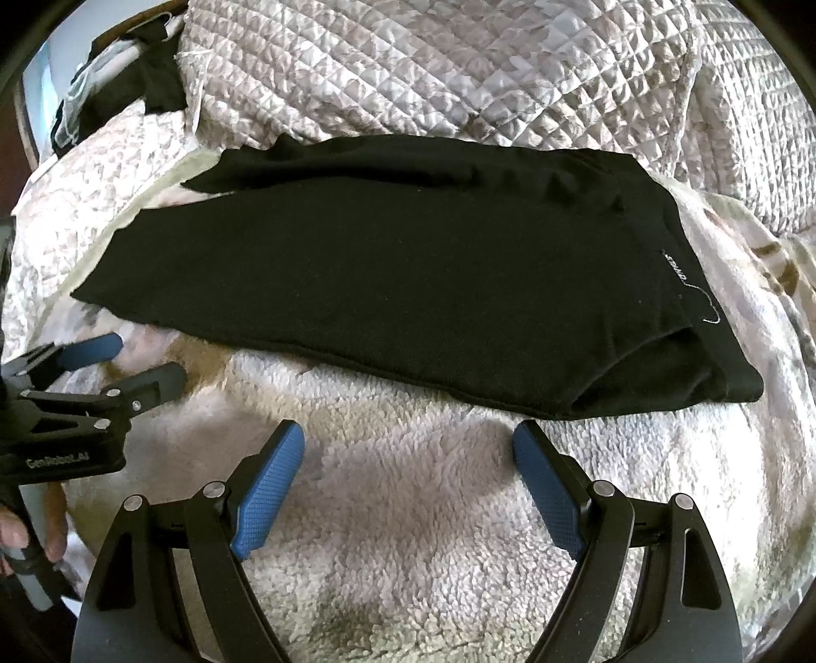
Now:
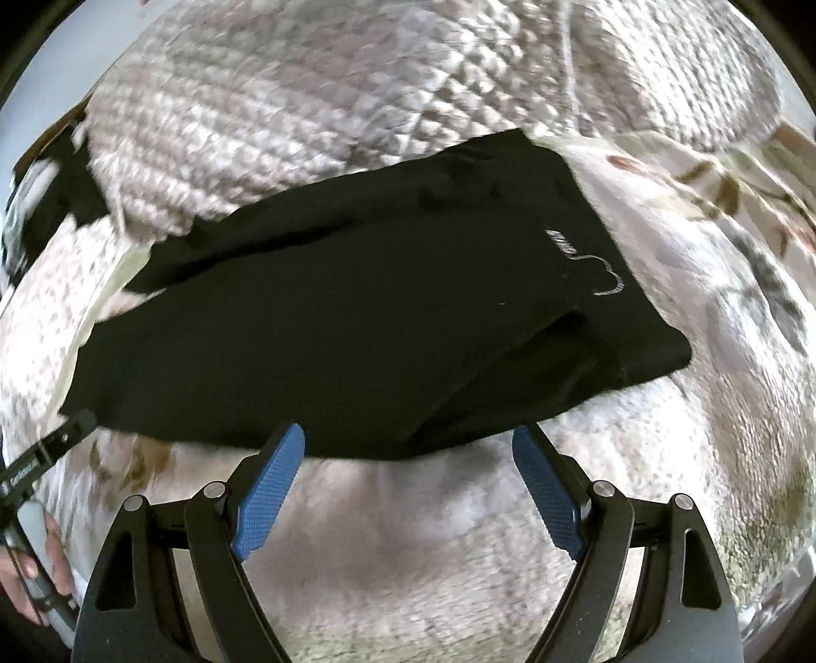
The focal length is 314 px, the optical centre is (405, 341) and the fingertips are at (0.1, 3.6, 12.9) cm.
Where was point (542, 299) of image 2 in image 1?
[665, 310]
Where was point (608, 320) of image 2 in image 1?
[714, 344]
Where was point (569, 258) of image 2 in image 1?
[683, 283]
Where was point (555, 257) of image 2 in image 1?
[672, 278]
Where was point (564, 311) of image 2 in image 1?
[683, 325]
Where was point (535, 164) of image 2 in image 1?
[648, 193]
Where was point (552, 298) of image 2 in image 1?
[672, 312]
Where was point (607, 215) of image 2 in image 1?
[703, 259]
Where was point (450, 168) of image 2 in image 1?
[574, 169]
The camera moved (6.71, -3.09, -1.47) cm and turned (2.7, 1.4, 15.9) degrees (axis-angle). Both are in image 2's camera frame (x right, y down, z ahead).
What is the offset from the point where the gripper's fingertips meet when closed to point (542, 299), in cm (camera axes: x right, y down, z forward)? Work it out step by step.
Same point in image 1: (665, 310)
Lens distortion: too large to triangulate
Depth ≈ 15.5 cm
Right of the camera ≈ 7.3 cm
Down from the camera ≈ -2.2 cm
From the fingertips = (right, down, depth) − fingertips = (7.3, -2.2, 15.5) − (0.1, 3.6, 12.9) = (7.2, -5.8, 2.6) cm
Would the fingertips close on that exact spot? no
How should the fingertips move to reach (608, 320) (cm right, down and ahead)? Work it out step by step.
Same point in image 1: (714, 344)
Lens distortion: too large to triangulate
Depth ≈ 13.5 cm
Right of the camera ≈ 10.3 cm
Down from the camera ≈ -1.1 cm
From the fingertips = (right, down, depth) − fingertips = (10.3, -1.1, 13.5) − (0.1, 3.6, 12.9) = (10.2, -4.7, 0.6) cm
Would the fingertips close on that exact spot? no
